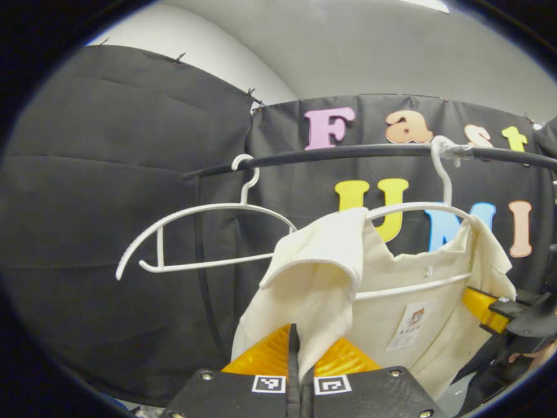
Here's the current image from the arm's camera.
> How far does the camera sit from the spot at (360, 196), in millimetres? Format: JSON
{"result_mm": 864}
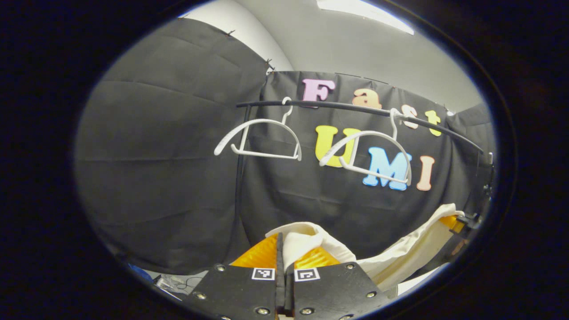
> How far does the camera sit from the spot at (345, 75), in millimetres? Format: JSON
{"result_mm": 1002}
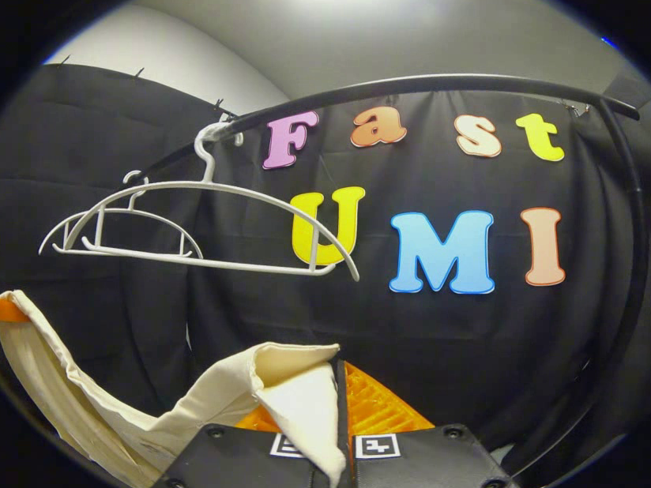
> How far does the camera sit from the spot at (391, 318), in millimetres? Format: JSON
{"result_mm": 718}
